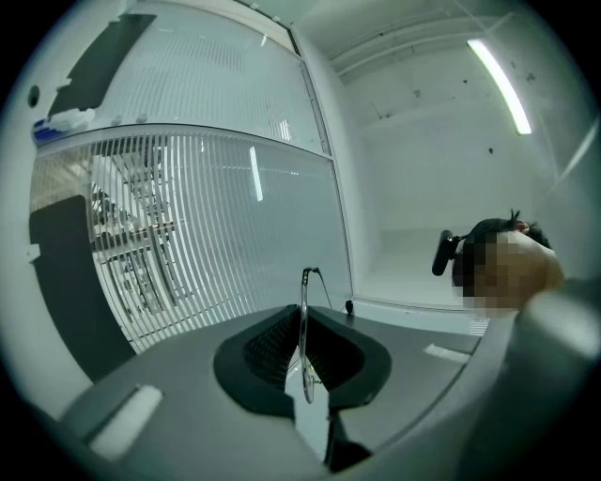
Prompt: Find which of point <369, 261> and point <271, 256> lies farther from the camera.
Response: Point <369, 261>

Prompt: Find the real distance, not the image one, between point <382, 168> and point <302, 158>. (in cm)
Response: 130.4 cm

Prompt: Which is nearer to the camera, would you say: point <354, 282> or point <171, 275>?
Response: Point <171, 275>

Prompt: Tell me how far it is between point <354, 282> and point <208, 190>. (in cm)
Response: 126.3 cm

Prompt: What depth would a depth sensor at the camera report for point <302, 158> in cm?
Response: 79.3 cm

